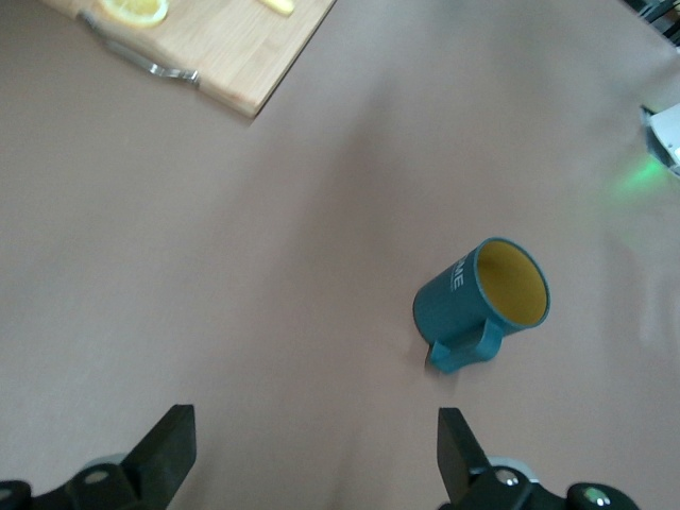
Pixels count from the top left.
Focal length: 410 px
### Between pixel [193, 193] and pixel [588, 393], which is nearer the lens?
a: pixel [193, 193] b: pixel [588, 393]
a

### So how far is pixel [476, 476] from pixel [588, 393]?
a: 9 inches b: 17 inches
b

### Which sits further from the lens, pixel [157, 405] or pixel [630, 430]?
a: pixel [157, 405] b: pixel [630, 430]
b

